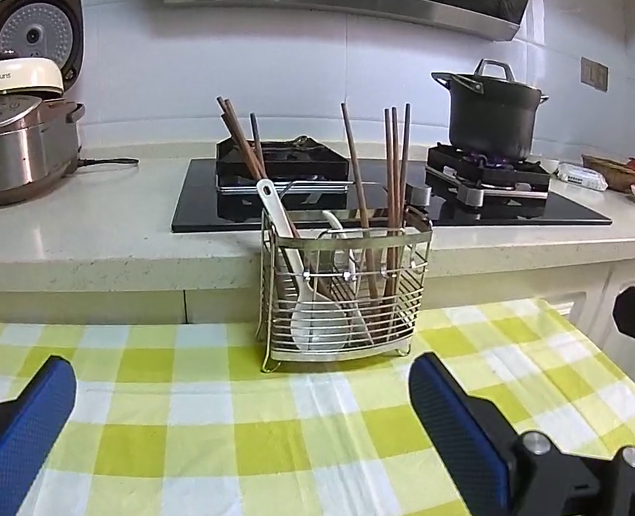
The range from the camera to the white counter at 14,241 is 0.402 m.
Depth comparison of the yellow-and-white checked tablecloth at 218,445 and pixel 101,296: the farther is pixel 101,296.
The range from the camera to pixel 369,388 is 0.381 m.
The actual distance between the white counter at 14,241 and the yellow-and-white checked tablecloth at 218,445 is close to 0.358 m.
Relative to pixel 338,485, pixel 563,304 is further back by 0.343 m.
Of pixel 432,407 and pixel 144,380, the one in front from the camera's view is pixel 432,407.
From where the picture was taken, pixel 382,343 is about 0.400 m away.
The 3D distance between pixel 101,296 and pixel 338,485 comes to 0.322 m.
